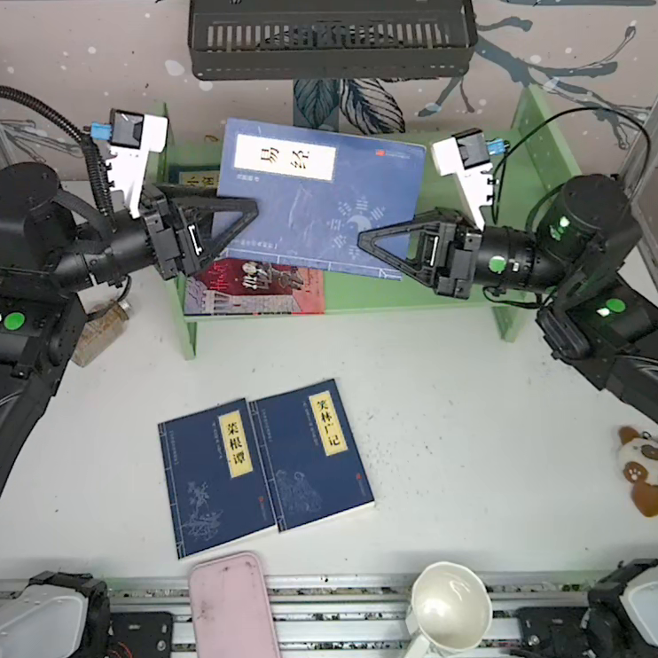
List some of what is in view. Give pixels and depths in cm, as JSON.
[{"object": "white ceramic mug", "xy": [450, 609], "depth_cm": 75.9}, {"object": "pink pencil case", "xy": [237, 636], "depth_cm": 73.1}]
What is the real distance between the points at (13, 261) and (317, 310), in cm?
47.5
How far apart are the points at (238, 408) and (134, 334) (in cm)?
21.9
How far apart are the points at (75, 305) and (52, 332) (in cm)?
3.2
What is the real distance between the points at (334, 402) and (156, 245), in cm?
47.5
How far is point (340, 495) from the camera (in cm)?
83.6
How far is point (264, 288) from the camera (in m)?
0.919
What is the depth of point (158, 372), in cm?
98.5
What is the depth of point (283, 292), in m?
0.915
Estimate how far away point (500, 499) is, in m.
0.857
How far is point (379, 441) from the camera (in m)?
0.909
